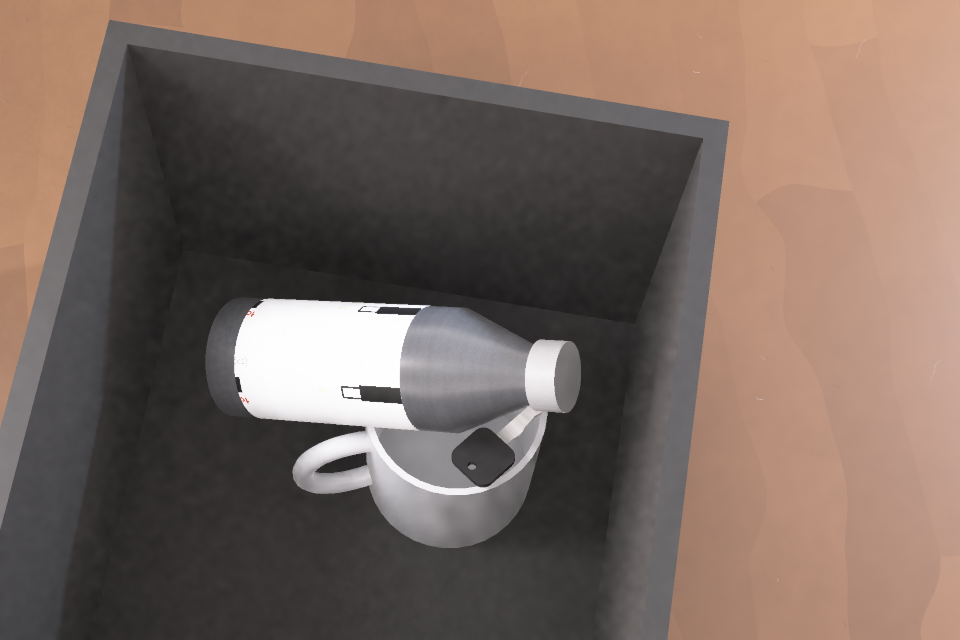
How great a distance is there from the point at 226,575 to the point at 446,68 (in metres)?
0.306

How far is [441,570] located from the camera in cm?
88.4

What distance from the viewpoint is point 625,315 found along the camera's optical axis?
0.926 m

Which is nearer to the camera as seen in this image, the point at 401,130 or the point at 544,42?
the point at 401,130

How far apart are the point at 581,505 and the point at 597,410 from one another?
0.168 ft

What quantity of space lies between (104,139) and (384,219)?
0.175 metres

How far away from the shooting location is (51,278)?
697 millimetres

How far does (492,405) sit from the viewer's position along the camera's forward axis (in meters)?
0.743

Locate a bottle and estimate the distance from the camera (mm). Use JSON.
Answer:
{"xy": [381, 365], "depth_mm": 748}

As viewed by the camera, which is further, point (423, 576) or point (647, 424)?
point (423, 576)

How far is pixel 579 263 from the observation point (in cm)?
87.2

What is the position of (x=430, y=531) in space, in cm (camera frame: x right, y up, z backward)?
(-2.4, -10.2, -86.1)

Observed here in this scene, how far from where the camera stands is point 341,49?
3.243 ft

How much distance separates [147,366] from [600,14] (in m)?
0.325

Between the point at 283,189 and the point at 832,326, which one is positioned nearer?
the point at 283,189

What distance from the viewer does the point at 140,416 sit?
89.5 centimetres

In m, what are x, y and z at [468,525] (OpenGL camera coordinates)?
(-0.005, -0.098, -0.849)

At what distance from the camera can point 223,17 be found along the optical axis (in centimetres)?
99.2
